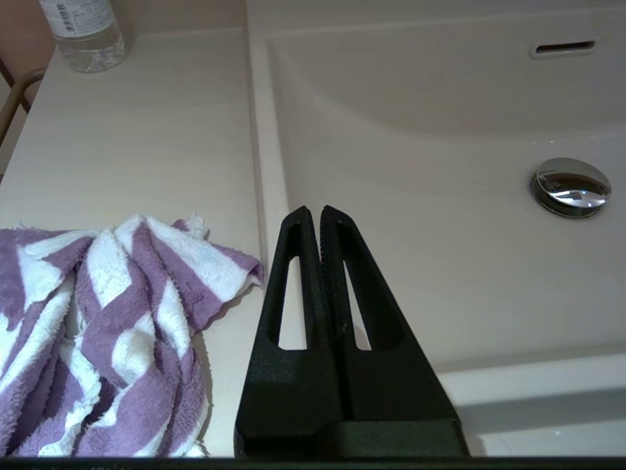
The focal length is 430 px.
How far away from the viewer does the point at <226, 180> sit?
Answer: 13.8 inches
From the camera, how far is the sink basin @ <447, 261>?
Answer: 14.4 inches
For this photo, is the counter @ <134, 144> or the purple-and-white striped towel @ <76, 339> closer to the camera?
Answer: the purple-and-white striped towel
Quick one: depth of the point at <527, 224>?
Answer: 15.7 inches
Please determine how far apart the point at <184, 164> and the purple-and-white striped towel @ <76, 339> are.
Answer: 7.1 inches
I'd like the distance from the camera to the point at <455, 205>.
Answer: 16.1 inches
